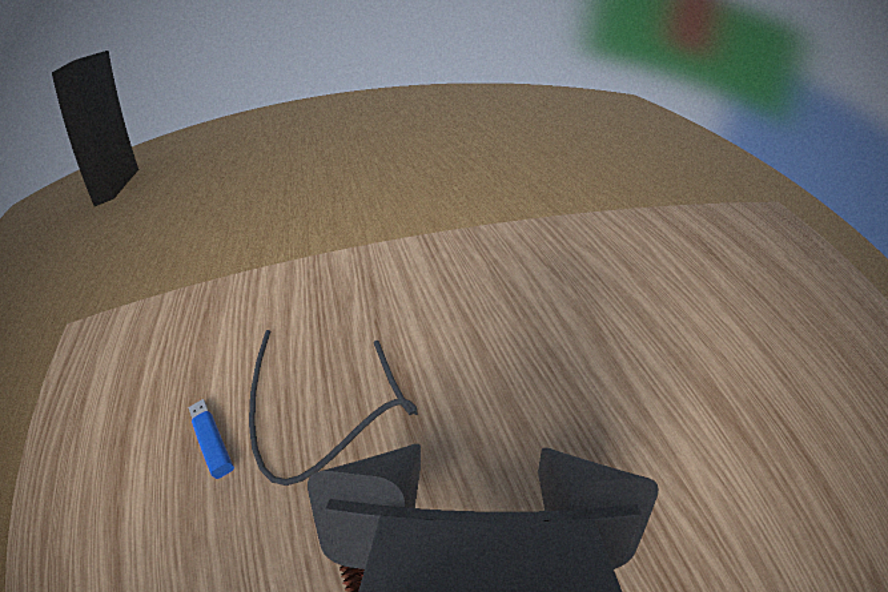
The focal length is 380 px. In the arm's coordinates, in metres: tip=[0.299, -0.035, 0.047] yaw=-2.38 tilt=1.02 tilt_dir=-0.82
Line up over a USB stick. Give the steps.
USB stick: at (211, 441)
Spot straight below the gripper: (474, 490)
Gap right in the image ≈ -0.147 m
Gap up in the image ≈ 0.005 m
Image right, in the arm's axes = (cos(yaw), sin(yaw)) = (cos(-2.38), sin(-2.38)) = (-0.724, -0.690)
Image up, in the arm's axes = (-sin(yaw), cos(yaw)) = (0.690, -0.724)
Move = gap right × image right + gap up × image up = -0.147 × (-0.724, -0.690) + 0.005 × (0.690, -0.724) = (0.110, 0.098) m
New position = tip + move = (0.299, -0.035) + (0.110, 0.098) = (0.409, 0.063) m
Length of the move = √(0.110² + 0.098²) = 0.147 m
Lined up to begin with (within 0.02 m)? 0.147 ≥ 0.02, so no
